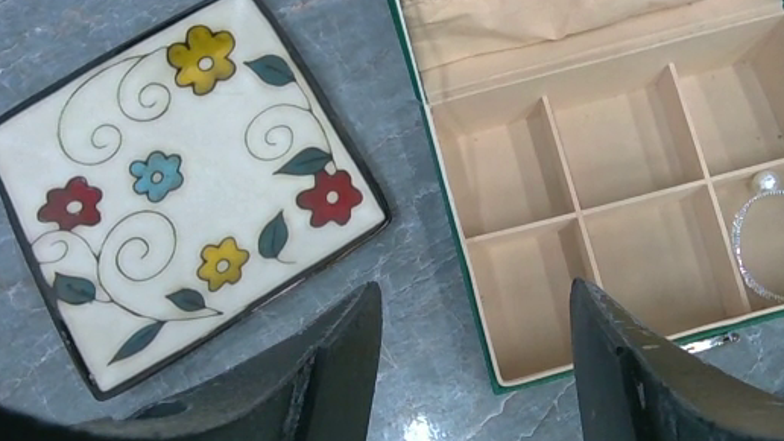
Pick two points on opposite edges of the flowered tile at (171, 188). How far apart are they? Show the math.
True span: about 21.4 cm
Endpoints: (32, 270), (323, 99)
Span in the image = sqrt((323 - 32)^2 + (270 - 99)^2) = 338 px
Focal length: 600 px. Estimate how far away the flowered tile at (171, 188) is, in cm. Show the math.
Distance from the camera = focal length * true span / span in the image = 600 * 21.4 / 338 = 38.0 cm
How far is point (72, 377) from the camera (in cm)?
37.6
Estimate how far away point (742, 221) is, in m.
0.376
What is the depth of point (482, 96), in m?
0.352
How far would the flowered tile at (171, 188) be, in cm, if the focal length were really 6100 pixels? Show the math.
Distance from the camera = focal length * true span / span in the image = 6100 * 21.4 / 338 = 386.2 cm
